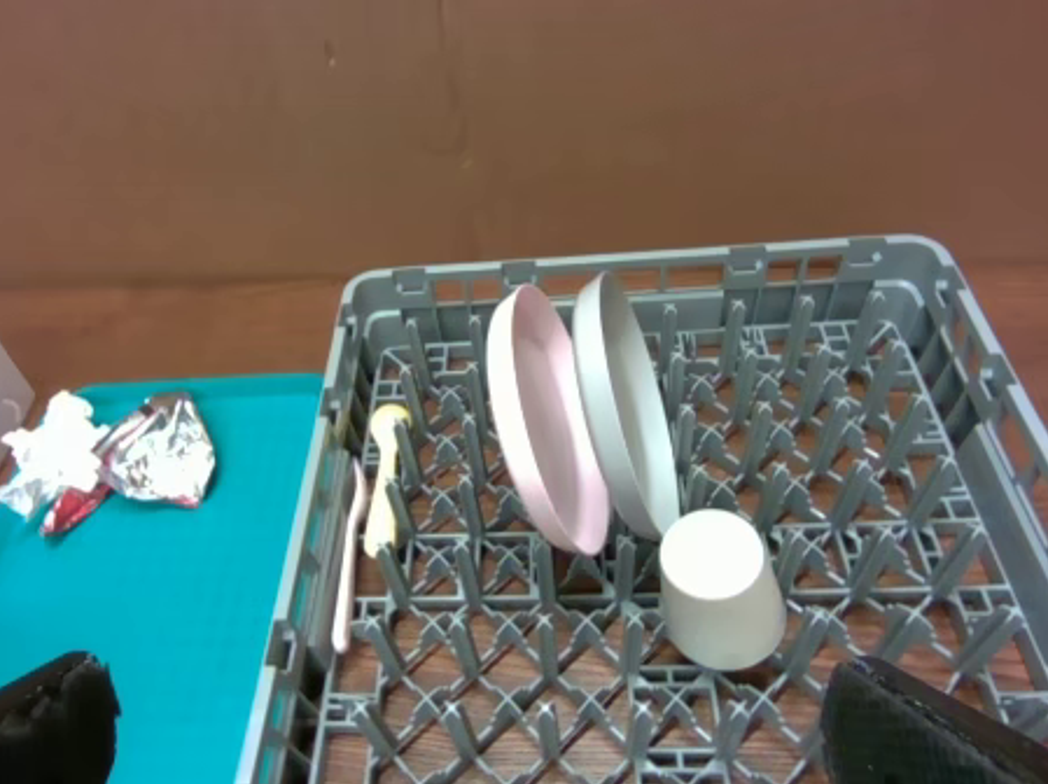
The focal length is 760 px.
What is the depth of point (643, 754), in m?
0.455
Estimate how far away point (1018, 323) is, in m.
0.652
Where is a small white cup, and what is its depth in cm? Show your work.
Location: (720, 591)
Endpoints: (660, 606), (773, 575)
Apparent span = √((773 − 660)² + (606 − 575)²) = 117 px
Physical span ≈ 6.6 cm
Distance from the camera = focal length × physical span / apparent span = 760 × 6.6 / 117 = 42.9 cm
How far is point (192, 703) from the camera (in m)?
0.540
